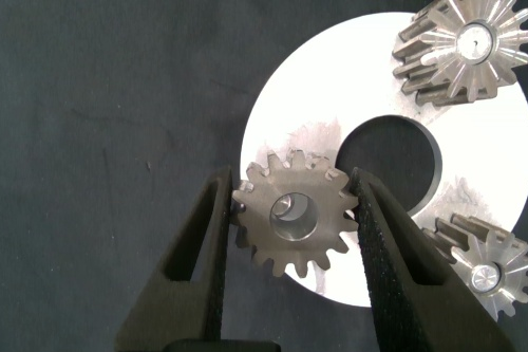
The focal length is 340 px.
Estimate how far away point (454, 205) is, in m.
0.162
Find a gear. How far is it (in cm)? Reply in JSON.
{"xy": [279, 233], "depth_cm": 11.3}
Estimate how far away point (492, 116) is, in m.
0.155
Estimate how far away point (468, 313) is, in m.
0.070
